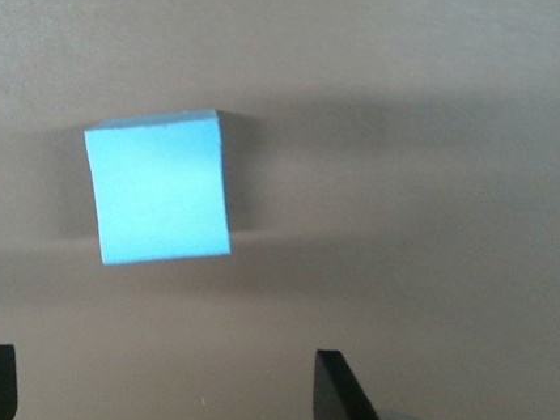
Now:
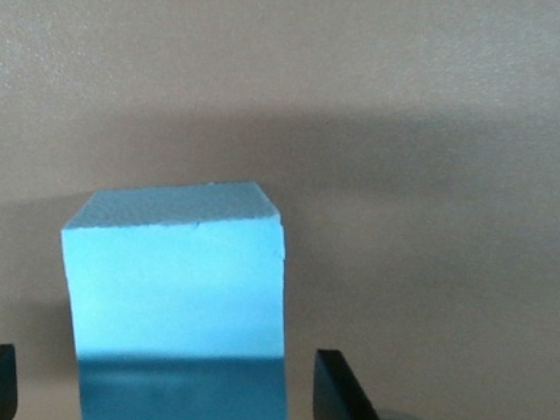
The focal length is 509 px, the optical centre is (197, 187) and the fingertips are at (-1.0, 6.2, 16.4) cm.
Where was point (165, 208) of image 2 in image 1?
[148, 120]
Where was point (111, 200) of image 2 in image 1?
[116, 121]
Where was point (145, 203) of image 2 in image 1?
[138, 120]
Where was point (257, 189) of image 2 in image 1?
[212, 110]
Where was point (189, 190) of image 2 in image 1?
[168, 114]
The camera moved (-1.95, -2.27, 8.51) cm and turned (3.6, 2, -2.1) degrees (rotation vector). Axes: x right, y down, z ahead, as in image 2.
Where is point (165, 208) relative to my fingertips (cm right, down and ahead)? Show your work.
In image 1: (148, 120)
Lens distortion: small
Corrected for the turn = (148, 120) rotated by (-3.6, -2, 2.1) degrees = (132, 150)
Disparity in y = 150 - 208 = -58 px
Pixels from centre = 150 - 187 = -37 px
Depth = (focal length · move down - pixels from centre · move ahead) / disparity = (509 · (-2.27) - (-37) · 8.51) / (-58) = (-1155.43 - (-314.87)) / (-58) = -840.56 / (-58) = 14.5 cm
Right of the camera = (x - centre x) · depth / focal length = (165 - 197) · 14.5 / 509 = -0.9 cm
Down from the camera = (y - centre y) · depth / focal length = (208 - 187) · 14.5 / 509 = 0.6 cm
Offset = (right, down, depth) - fingertips = (-0.9, 0.6, 14.5) - (-1.0, 6.2, 16.4) = (0.1, -5.6, -1.9) cm
Is that point where the fingertips would close? no
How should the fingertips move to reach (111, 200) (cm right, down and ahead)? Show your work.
In image 1: (116, 121)
Lens distortion: small
Corrected for the turn = (116, 121) rotated by (-3.6, -2, 2.1) degrees = (100, 150)
Disparity in y = 150 - 200 = -50 px
Pixels from centre = 150 - 187 = -37 px
Depth = (focal length · move down - pixels from centre · move ahead) / disparity = (509 · (-2.27) - (-37) · 8.51) / (-50) = (-1155.43 - (-314.87)) / (-50) = -840.56 / (-50) = 16.8 cm
Right of the camera = (x - centre x) · depth / focal length = (111 - 197) · 16.8 / 509 = -2.8 cm
Down from the camera = (y - centre y) · depth / focal length = (200 - 187) · 16.8 / 509 = 0.4 cm
Offset = (right, down, depth) - fingertips = (-2.8, 0.4, 16.8) - (-1.0, 6.2, 16.4) = (-1.8, -5.8, 0.4) cm
Is that point where the fingertips would close? no
